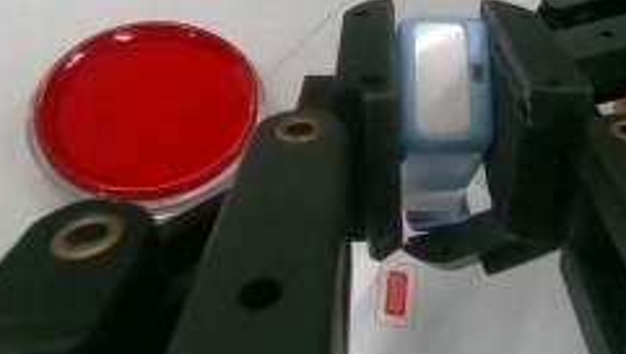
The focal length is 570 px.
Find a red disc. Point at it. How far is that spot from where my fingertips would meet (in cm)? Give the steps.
Where the fingertips would meet: at (422, 77), depth ≈ 10.8 cm
Red disc: at (146, 105), depth ≈ 20.2 cm
Ahead = object depth − fingertip depth = 20.2 − 10.8 = 9.4 cm
Right of the fingertips ≈ -9.5 cm
Down from the fingertips ≈ 0.6 cm
Distance = √(ahead² + right² + down²) = √(9.4² + (-9.5)² + 0.6²) = 13.4 cm
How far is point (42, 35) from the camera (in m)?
0.225
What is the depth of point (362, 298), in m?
0.190
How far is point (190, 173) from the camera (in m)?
0.190
